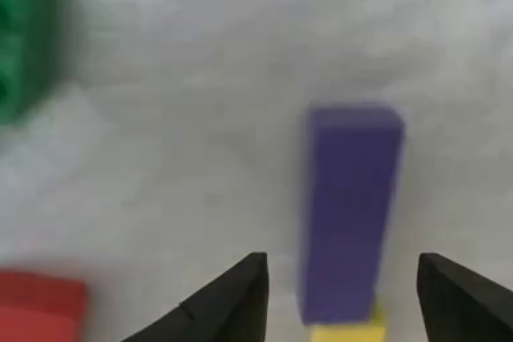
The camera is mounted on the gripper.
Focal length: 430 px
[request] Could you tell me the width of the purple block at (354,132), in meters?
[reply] 0.025 m
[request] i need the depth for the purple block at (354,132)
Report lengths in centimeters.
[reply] 11.4 cm
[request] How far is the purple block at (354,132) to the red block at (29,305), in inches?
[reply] 4.7 in
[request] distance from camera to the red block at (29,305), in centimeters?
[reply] 13.9 cm
